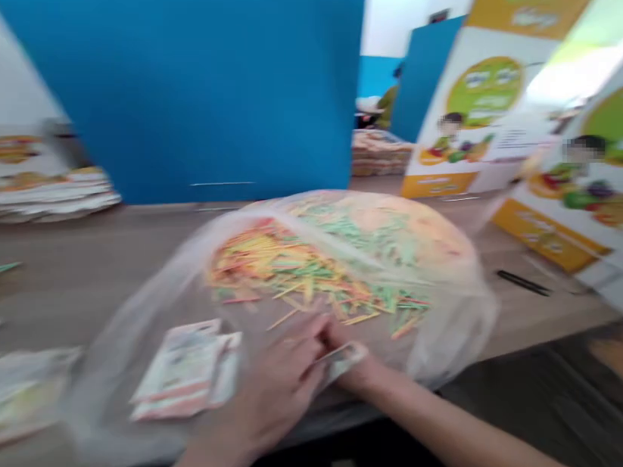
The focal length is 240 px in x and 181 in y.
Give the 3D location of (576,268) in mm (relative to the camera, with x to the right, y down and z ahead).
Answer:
(582, 105, 437)

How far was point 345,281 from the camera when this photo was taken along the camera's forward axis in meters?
0.443

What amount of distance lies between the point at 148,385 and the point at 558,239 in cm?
80.7

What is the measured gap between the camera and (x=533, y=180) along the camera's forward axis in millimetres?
486

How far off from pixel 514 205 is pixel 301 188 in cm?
57.9

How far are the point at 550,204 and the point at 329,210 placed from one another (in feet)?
1.663

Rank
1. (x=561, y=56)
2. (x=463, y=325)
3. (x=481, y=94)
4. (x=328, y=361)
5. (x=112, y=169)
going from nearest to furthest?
1. (x=328, y=361)
2. (x=463, y=325)
3. (x=481, y=94)
4. (x=112, y=169)
5. (x=561, y=56)

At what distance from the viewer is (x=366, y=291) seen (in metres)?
0.426

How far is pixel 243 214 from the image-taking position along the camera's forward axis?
0.526 meters

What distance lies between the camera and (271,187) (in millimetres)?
680

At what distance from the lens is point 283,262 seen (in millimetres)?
479

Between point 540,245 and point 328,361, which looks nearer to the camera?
point 328,361

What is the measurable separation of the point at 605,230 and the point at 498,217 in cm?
22.7

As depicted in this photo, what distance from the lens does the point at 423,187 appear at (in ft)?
2.299

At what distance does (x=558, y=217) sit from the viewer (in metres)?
0.444

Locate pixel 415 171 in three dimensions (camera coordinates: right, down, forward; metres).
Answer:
(0.309, -0.243, 0.647)

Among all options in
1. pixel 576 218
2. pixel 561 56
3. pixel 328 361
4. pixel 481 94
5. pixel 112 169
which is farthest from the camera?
pixel 561 56

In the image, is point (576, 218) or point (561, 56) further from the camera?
point (561, 56)

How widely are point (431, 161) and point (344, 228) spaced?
0.401 m

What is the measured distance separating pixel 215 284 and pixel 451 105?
2.350 feet

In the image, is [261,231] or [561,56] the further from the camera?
[561,56]

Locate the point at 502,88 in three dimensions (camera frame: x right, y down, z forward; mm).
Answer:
(442, -447, 461)

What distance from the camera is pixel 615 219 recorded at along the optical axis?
35.4cm
